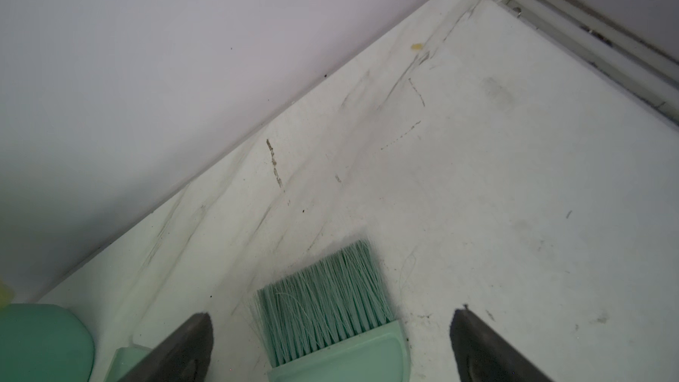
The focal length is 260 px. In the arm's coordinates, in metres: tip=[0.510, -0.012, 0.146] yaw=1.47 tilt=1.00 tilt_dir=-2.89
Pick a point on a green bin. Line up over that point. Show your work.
Green bin: at (24, 355)
Going straight down, the gripper lands at: (404, 315)
Offset right in the picture ≈ -0.414 m
Offset up in the picture ≈ -0.038 m
Picture right, in the arm's axes = (cos(yaw), sin(yaw)) = (cos(1.47), sin(1.47)) = (0.101, 0.995)
Picture up, in the arm's axes = (-sin(yaw), cos(yaw)) = (-0.995, 0.101)
Move = offset right × picture right + offset up × picture up = -0.414 × (0.101, 0.995) + (-0.038) × (-0.995, 0.101) = (-0.004, -0.416) m
Target = tip + move = (0.510, -0.012) + (-0.004, -0.416) = (0.506, -0.428) m
Length of the move = √((-0.004)² + (-0.416)²) = 0.416 m
Lined up to begin with (within 0.02 m)? 0.416 ≥ 0.02, so no
